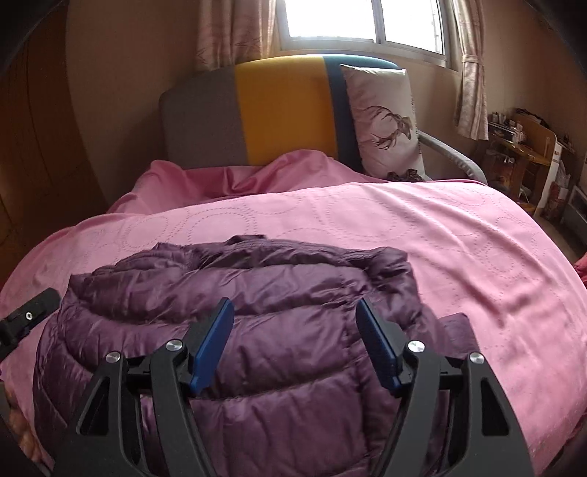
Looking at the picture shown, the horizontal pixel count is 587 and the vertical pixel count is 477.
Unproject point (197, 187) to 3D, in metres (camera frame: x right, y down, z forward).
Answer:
(-0.404, -0.249, 0.886)

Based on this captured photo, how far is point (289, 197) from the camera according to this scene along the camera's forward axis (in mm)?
390

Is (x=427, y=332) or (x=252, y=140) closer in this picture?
(x=427, y=332)

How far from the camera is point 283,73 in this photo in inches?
29.33

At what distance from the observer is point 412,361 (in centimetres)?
6.6

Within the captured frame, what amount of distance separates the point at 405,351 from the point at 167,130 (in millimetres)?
1108

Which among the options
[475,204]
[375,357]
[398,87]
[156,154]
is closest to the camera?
[375,357]

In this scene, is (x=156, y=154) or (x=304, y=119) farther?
(x=156, y=154)

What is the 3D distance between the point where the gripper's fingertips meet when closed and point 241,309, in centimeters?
7.8

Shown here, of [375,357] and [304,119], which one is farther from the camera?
[304,119]

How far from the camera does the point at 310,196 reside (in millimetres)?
386

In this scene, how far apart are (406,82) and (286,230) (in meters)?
0.933

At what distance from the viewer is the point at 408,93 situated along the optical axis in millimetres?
725

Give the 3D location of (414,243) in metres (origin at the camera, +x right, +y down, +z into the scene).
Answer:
(0.167, -0.004, 0.280)

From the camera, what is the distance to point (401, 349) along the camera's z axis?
73mm

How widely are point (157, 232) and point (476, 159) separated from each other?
6.320 feet

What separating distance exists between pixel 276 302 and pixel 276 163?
743 millimetres

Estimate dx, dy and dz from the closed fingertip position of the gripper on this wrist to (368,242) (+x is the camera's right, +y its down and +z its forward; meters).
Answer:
(0.100, -0.041, 0.164)

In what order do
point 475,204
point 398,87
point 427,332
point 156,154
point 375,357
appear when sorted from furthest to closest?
point 156,154 > point 398,87 > point 475,204 > point 427,332 > point 375,357

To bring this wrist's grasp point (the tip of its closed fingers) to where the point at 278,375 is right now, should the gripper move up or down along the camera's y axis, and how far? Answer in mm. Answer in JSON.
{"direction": "down", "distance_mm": 55}

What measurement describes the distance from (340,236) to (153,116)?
1281 mm

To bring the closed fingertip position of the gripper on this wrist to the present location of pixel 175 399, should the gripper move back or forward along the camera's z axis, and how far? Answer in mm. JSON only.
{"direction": "back", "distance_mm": 81}

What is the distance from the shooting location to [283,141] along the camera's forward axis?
87.4 cm

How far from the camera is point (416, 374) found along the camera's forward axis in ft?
0.191

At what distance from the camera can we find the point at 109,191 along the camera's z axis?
1.183m

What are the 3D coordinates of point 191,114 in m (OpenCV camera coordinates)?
(-0.437, -0.569, 0.790)

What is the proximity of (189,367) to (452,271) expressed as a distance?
11.54 inches
